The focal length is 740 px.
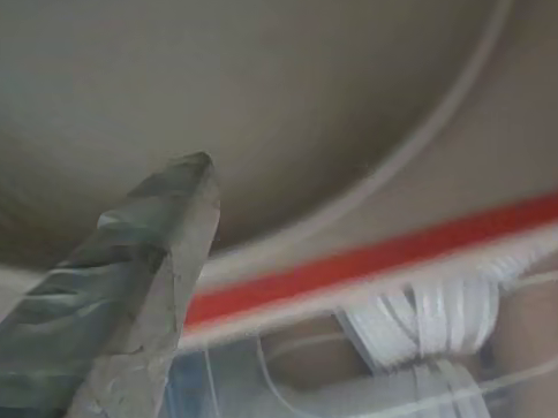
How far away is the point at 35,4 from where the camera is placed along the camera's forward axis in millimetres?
267

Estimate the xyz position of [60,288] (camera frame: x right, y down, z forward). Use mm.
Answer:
(-27, 10, 102)

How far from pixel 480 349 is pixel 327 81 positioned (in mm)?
241

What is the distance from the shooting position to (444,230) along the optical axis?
0.621 feet

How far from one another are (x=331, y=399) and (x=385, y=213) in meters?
0.227

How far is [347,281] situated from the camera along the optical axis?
194mm

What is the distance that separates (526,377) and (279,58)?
24.2 cm

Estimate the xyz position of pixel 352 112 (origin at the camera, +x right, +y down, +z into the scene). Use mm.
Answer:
(22, -28, 215)

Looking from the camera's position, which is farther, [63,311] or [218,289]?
[218,289]

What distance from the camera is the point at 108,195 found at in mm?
229

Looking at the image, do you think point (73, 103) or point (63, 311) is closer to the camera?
point (63, 311)

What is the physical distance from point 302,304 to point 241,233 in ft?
0.081

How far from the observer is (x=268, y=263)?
205 millimetres

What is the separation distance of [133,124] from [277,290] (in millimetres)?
74

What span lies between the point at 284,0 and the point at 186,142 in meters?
0.055

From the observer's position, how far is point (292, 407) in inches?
16.04

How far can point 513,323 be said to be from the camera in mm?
411

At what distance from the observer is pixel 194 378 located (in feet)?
1.426

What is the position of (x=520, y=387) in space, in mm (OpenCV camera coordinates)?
(128, 96, 380)

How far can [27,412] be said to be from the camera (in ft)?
0.278
